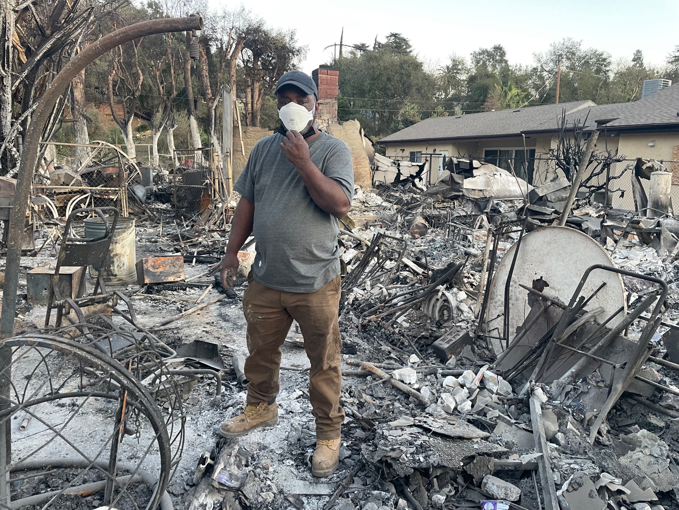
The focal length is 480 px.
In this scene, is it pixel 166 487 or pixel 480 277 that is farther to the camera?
pixel 480 277

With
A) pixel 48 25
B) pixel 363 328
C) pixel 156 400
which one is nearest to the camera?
pixel 156 400

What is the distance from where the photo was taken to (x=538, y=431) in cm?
290

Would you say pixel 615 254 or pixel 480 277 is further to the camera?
pixel 615 254

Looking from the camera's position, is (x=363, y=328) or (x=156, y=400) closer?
(x=156, y=400)

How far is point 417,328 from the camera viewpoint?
17.2 ft

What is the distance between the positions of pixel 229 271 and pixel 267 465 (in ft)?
3.70

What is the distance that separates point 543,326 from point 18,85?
966 cm

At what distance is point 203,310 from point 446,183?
39.3ft

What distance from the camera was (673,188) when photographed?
52.7 feet

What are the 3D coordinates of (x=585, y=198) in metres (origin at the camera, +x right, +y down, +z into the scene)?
(7.04, -1.63, 13.69)

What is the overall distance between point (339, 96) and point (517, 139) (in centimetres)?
2031

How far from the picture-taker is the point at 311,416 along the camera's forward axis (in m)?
3.29

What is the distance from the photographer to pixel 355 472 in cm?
268

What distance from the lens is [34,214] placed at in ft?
28.7

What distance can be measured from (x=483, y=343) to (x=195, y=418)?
9.45ft

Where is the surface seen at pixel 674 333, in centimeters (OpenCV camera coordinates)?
(292, 68, 416)

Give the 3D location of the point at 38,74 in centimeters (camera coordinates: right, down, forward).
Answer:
(-576, -345, 912)

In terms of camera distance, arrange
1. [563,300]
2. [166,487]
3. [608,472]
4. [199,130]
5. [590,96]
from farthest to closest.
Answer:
[590,96]
[199,130]
[563,300]
[608,472]
[166,487]

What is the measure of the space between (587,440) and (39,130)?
3.39 metres

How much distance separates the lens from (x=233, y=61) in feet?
94.4

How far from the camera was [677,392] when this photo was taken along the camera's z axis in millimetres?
3023

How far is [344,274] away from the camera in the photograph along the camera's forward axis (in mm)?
6719
